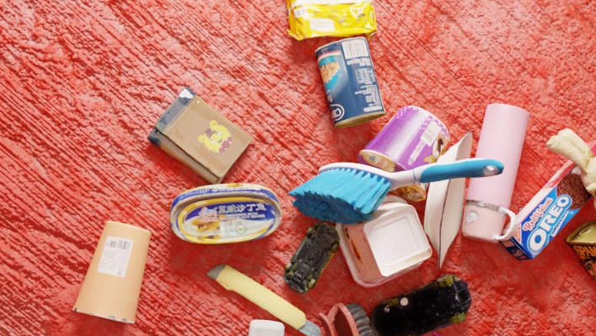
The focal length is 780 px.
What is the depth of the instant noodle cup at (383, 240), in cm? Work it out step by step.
Opposite edges: (345, 258), (421, 222)
Physical size across the line of sight ≈ 11.6 cm
Size in the image = √((421 - 345)² + (258 - 222)²) = 84 px
Distance = focal length × physical size / size in the image = 780 × 11.6 / 84 = 107.7 cm
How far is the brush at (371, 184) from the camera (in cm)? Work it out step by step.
Opposite edges: (310, 179), (500, 173)
Physical size across the line of sight ≈ 24.3 cm
Size in the image = √((500 - 310)² + (179 - 173)²) = 190 px
Distance = focal length × physical size / size in the image = 780 × 24.3 / 190 = 99.8 cm
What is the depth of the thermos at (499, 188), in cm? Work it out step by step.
Opposite edges: (508, 104), (479, 239)
Physical size across the line of sight ≈ 20.1 cm
Size in the image = √((508 - 479)² + (239 - 104)²) = 138 px
Distance = focal length × physical size / size in the image = 780 × 20.1 / 138 = 113.6 cm
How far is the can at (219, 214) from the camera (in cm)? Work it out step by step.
Opposite edges: (169, 216), (281, 210)
Physical size across the line of sight ≈ 15.1 cm
Size in the image = √((281 - 169)² + (216 - 210)²) = 112 px
Distance = focal length × physical size / size in the image = 780 × 15.1 / 112 = 105.2 cm
